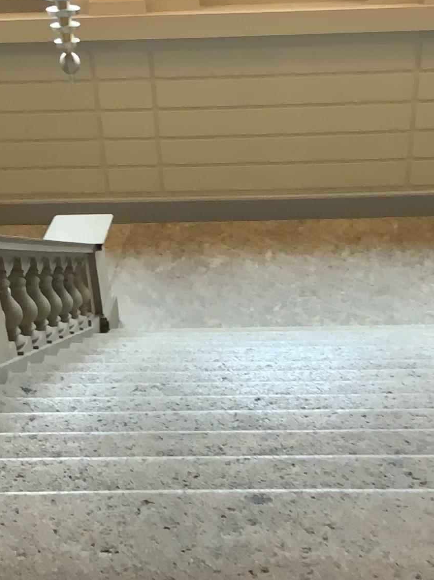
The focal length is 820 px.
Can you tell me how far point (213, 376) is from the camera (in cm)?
409

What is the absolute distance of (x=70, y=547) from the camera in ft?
6.50

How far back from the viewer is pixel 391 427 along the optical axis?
2976mm

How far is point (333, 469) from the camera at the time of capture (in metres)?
2.48

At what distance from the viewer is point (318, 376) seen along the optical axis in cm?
407

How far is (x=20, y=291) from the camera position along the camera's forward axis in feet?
16.1

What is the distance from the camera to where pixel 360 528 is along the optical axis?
2.02m

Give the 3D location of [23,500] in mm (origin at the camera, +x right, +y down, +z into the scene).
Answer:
(-534, 582, 2248)

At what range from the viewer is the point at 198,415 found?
3308 millimetres

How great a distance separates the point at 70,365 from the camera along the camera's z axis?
4360 mm

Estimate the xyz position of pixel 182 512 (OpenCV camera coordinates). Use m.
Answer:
(-0.09, 0.60, 2.18)
